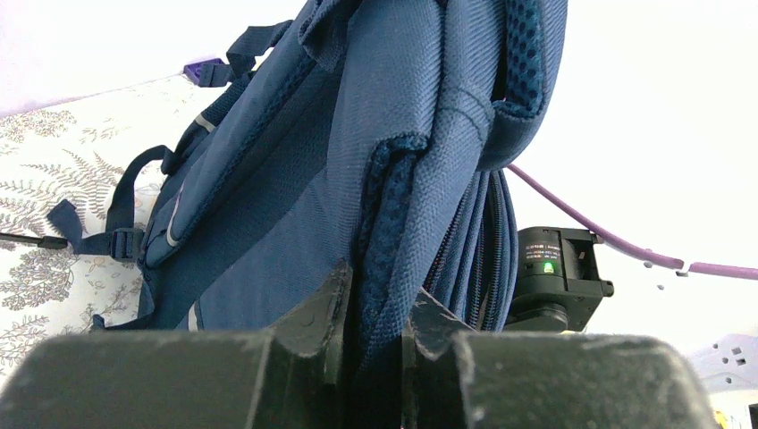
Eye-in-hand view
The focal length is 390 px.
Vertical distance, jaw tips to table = 33.7 cm
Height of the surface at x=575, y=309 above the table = 28.4 cm
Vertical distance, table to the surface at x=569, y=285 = 29.5 cm
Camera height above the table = 45.3 cm
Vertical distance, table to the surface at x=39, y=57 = 6.9 cm
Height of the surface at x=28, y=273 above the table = 0.0 cm
